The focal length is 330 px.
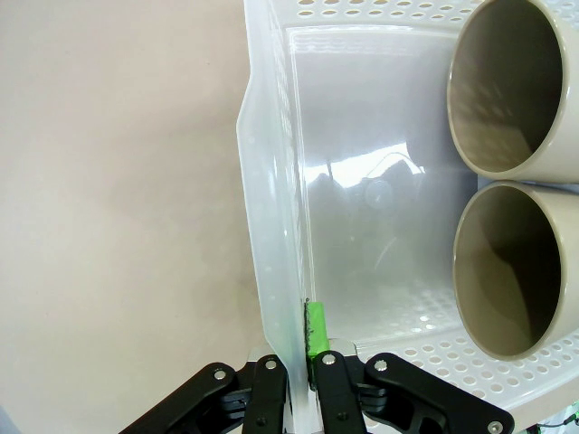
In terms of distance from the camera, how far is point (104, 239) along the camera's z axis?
7.28 inches

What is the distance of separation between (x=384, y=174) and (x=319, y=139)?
40 mm

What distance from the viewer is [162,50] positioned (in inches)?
6.14

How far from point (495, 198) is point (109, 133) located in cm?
21.3

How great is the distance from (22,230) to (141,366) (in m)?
0.137

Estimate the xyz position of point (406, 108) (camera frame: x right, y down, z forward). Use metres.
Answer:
(0.063, -0.061, 0.160)

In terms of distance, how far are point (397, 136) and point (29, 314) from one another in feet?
0.994

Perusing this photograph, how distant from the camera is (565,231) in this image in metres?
0.096

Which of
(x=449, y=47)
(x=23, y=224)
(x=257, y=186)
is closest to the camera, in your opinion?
(x=257, y=186)

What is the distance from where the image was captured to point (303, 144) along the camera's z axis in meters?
0.166

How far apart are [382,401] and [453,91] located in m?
0.147

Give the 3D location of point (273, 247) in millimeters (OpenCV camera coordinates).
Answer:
(-5, 8, 98)

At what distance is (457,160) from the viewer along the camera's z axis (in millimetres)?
166

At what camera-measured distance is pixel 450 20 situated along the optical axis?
139 millimetres

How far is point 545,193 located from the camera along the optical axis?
107mm

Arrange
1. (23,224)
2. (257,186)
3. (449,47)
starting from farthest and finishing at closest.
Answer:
1. (23,224)
2. (449,47)
3. (257,186)

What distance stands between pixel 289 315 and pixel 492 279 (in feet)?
0.404

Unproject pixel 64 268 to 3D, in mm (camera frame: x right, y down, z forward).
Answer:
(-158, 33, 191)

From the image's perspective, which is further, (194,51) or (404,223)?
(404,223)

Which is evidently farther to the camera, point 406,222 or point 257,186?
point 406,222

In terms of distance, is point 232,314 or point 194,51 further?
point 232,314

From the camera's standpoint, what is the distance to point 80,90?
6.32 inches

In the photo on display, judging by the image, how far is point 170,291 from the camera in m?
0.193
